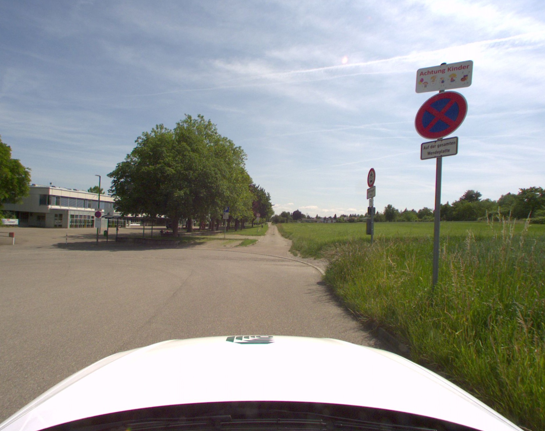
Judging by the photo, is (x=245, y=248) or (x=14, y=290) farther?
(x=245, y=248)

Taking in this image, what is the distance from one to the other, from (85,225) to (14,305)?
61895 mm

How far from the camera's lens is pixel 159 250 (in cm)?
2061

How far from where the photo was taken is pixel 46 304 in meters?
5.51

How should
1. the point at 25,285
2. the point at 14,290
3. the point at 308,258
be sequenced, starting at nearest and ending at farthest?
1. the point at 14,290
2. the point at 25,285
3. the point at 308,258

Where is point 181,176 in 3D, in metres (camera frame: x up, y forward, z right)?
(3.26, 24.03, -7.87)

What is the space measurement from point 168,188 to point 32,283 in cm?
1490

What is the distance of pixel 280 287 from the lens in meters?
7.37

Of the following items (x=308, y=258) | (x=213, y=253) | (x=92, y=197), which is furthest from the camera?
(x=92, y=197)

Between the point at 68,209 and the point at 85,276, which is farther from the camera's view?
the point at 68,209

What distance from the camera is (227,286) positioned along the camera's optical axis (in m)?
7.46

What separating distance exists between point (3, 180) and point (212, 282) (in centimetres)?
2277

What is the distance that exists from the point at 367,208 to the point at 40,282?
10.3 metres

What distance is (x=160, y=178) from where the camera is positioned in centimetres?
2763

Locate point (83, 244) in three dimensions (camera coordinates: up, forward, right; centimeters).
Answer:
(-257, 2402, -1696)

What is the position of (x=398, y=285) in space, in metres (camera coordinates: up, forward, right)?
(-1.01, 4.31, 1.80)

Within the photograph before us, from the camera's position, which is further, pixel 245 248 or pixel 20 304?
pixel 245 248

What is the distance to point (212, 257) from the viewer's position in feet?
51.3

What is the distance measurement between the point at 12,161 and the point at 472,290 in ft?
91.8

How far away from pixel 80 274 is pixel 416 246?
11171mm

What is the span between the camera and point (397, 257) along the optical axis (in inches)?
251

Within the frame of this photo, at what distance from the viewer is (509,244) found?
742cm

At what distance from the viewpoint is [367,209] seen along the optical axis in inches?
366
